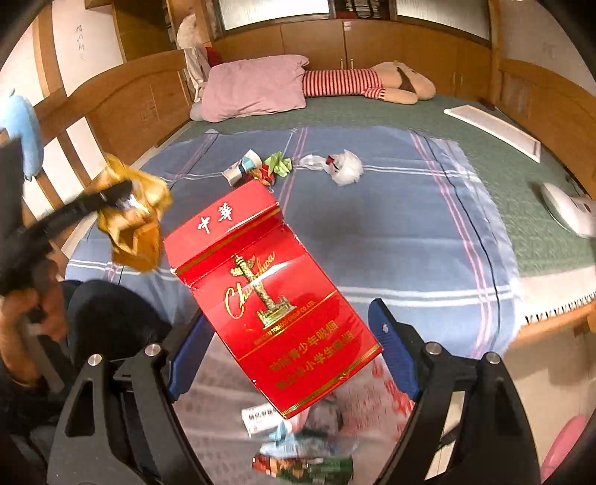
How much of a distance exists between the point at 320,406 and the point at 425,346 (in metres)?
0.279

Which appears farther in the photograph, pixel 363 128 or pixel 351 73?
pixel 351 73

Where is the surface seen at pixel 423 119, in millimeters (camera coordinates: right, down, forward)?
(493, -473, 689)

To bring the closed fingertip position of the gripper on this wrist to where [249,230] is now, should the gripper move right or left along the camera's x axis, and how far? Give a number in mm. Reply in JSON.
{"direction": "left", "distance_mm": 21}

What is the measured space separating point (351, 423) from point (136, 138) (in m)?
1.108

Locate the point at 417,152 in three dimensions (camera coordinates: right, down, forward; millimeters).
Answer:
(317, -234, 501)

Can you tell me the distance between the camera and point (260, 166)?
1.515ft

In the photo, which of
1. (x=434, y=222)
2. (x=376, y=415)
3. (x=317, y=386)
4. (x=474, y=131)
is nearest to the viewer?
(x=317, y=386)

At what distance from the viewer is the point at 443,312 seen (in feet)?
0.815

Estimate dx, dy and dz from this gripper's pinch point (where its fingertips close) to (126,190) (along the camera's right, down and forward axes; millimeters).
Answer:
(-155, -84, 35)

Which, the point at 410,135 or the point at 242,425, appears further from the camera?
the point at 410,135

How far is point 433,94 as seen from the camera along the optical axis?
852mm

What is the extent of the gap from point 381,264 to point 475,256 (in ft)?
0.552

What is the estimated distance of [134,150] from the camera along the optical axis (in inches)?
28.20

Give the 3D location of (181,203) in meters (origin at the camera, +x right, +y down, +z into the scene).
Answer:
(-0.268, -0.092, 0.488)

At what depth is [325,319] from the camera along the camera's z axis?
94 mm

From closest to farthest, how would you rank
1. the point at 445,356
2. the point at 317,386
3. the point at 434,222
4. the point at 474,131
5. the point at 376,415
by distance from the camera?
the point at 445,356
the point at 317,386
the point at 376,415
the point at 434,222
the point at 474,131

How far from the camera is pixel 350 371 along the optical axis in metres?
0.087

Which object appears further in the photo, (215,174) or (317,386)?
(215,174)

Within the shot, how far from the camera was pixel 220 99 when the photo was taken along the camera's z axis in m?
0.860

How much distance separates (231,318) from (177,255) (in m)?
0.035

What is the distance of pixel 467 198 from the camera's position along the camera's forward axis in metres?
0.370

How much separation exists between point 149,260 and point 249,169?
32.5cm

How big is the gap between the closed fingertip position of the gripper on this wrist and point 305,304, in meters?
0.035

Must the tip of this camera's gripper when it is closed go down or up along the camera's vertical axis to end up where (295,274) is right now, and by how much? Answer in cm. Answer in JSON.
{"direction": "up", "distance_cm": 2.3}

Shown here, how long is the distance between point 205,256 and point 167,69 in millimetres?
1244

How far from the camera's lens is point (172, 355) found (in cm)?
6.8
